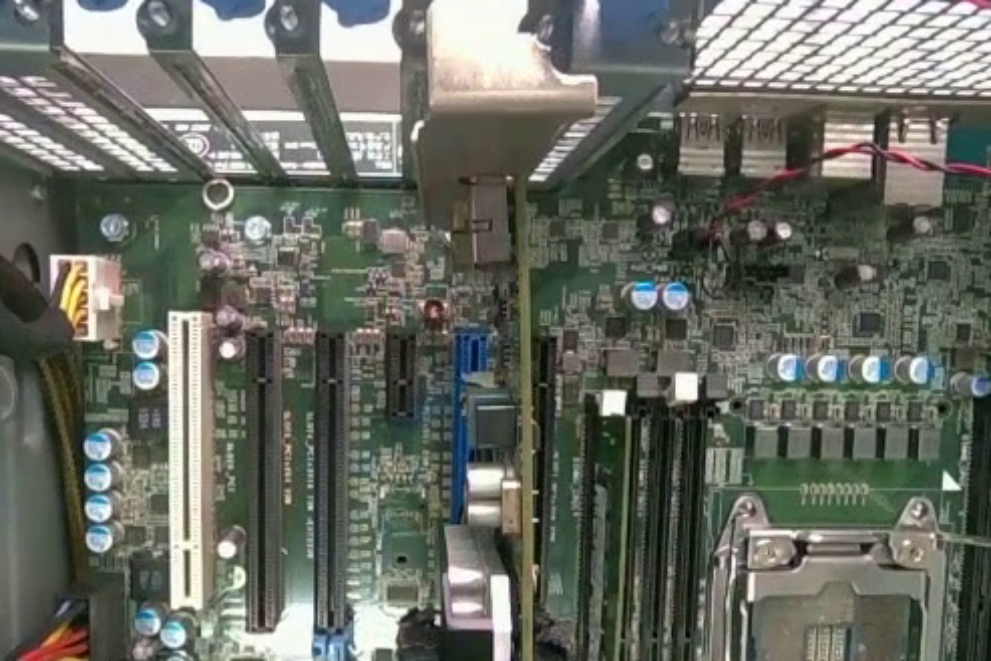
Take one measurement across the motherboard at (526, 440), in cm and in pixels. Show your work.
Real span: about 27.4 cm
Edge pixels: (90, 411), (970, 470)
Apparent span = sqrt((970 - 90)^2 + (470 - 411)^2) = 882 px
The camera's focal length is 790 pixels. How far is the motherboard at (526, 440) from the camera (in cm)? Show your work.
Depth = focal length * real span / apparent span = 790 * 27.4 / 882 = 24.5 cm
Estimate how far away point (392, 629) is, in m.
0.246
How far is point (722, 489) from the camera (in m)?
0.245
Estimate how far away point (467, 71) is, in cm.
12.2
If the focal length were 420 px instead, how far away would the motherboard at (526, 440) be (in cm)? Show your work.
Depth = focal length * real span / apparent span = 420 * 27.4 / 882 = 13.0 cm
